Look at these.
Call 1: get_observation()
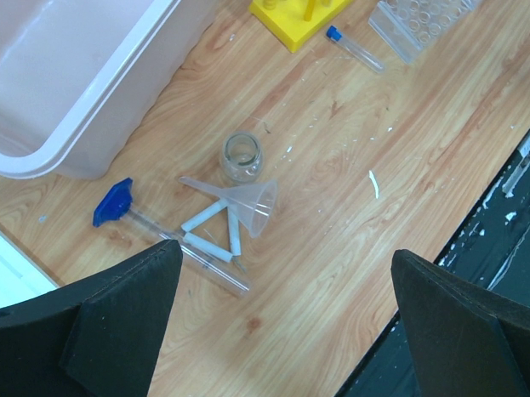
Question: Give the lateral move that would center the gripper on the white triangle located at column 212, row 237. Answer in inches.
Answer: 3.2 left

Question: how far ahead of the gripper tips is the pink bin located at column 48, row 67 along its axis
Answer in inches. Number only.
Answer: 11.3

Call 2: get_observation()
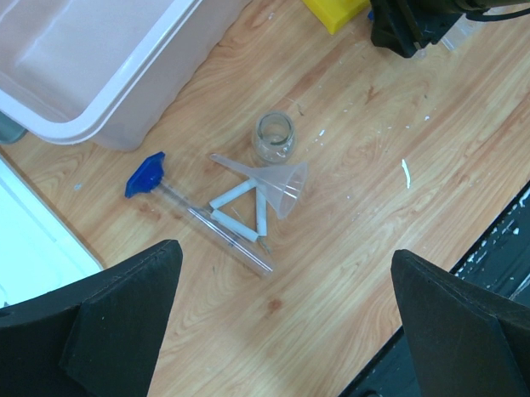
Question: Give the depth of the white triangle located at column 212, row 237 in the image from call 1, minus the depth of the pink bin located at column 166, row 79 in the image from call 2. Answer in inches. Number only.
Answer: 2.3

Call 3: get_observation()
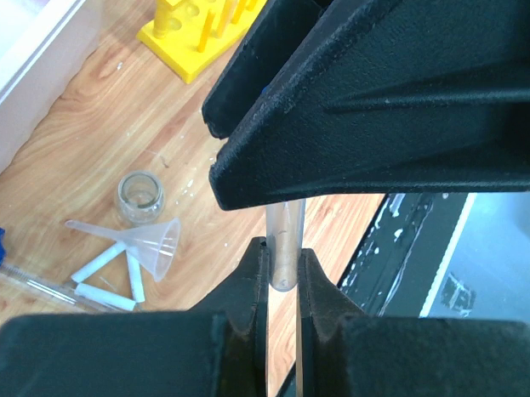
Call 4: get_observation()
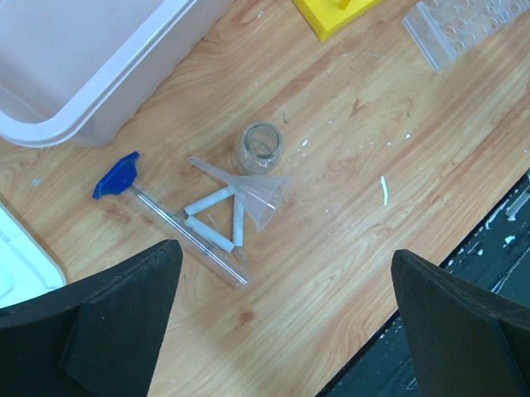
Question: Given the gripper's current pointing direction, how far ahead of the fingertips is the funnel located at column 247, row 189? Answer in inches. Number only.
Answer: 7.0

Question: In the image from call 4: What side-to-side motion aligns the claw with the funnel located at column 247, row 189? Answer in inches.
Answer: 1.7 left

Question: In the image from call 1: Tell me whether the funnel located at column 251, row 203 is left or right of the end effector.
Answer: left

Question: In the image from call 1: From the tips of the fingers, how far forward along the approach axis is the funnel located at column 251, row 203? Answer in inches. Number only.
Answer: 6.7

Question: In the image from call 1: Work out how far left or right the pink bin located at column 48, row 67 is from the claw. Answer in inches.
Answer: 10.5 left

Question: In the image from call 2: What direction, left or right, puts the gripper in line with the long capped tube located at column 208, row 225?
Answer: left

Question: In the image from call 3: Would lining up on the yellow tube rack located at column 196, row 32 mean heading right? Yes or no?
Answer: no

